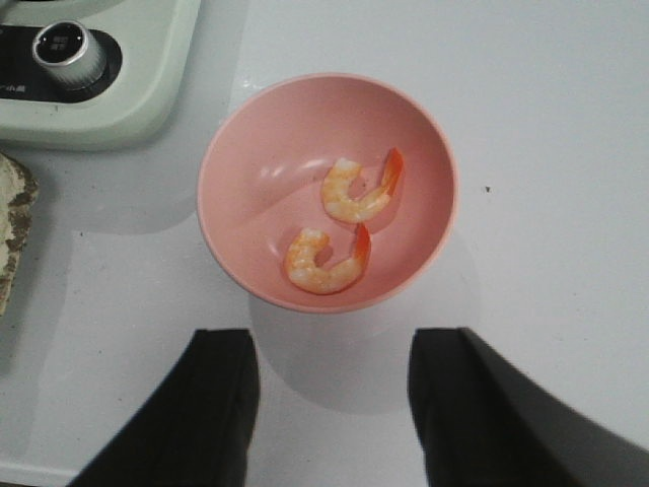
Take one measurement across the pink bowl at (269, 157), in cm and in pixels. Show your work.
Actual size ~ 13.2 cm
Opposite edges: (198, 193), (455, 193)
Size in the image = 455 - 198 = 257 px
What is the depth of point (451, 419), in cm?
8.6
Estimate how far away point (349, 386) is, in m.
0.282
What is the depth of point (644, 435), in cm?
26.5
